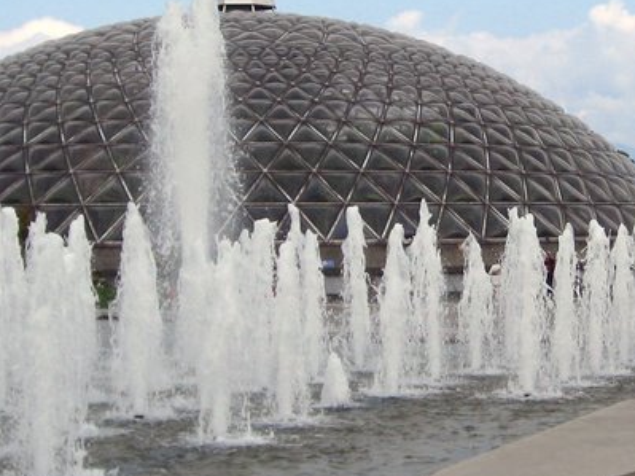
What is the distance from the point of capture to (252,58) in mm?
44700

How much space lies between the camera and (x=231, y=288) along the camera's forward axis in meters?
16.0

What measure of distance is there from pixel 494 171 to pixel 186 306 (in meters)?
24.1

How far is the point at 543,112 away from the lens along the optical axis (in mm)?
46745

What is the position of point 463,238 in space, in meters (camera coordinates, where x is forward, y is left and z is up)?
(39.04, -3.69, 0.00)

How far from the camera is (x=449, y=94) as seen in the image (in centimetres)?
4499

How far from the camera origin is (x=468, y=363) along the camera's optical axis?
73.7 ft

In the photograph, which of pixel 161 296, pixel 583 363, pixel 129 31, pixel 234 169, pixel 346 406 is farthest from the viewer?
pixel 129 31

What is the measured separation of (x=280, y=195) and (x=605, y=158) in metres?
12.0

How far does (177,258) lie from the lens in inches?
1219

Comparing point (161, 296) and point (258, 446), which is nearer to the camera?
point (258, 446)

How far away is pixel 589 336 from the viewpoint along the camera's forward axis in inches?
879

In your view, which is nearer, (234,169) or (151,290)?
(151,290)

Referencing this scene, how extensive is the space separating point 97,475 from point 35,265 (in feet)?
12.9

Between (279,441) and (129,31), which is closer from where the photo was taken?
(279,441)

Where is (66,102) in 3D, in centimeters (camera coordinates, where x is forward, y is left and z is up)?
(4321, 687, 369)

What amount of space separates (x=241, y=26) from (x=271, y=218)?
36.5 ft

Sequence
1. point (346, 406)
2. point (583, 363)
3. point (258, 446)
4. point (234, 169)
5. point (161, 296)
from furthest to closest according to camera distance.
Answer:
point (234, 169)
point (161, 296)
point (583, 363)
point (346, 406)
point (258, 446)

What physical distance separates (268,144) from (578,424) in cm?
2763

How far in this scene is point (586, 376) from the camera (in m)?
20.6

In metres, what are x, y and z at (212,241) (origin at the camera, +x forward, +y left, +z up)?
(31.73, 2.13, -0.07)

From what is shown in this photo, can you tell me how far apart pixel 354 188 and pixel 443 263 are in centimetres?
294

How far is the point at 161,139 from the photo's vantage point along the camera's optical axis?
1386 inches
